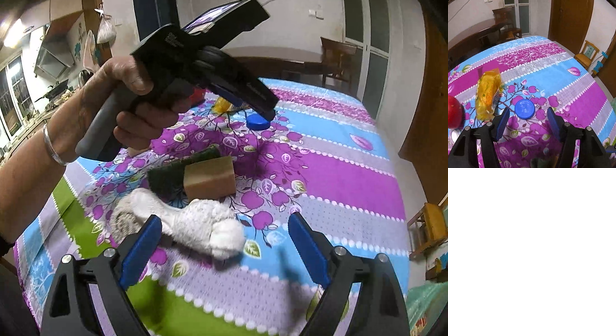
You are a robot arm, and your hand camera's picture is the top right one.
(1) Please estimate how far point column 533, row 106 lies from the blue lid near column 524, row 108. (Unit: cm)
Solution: 1.7 cm
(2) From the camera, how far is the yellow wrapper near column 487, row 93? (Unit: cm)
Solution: 13.2 cm
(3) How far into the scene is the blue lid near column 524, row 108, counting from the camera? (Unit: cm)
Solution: 14.5 cm
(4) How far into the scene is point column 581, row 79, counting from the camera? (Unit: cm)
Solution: 20.6 cm
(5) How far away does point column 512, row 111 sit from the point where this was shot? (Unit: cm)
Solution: 15.1 cm
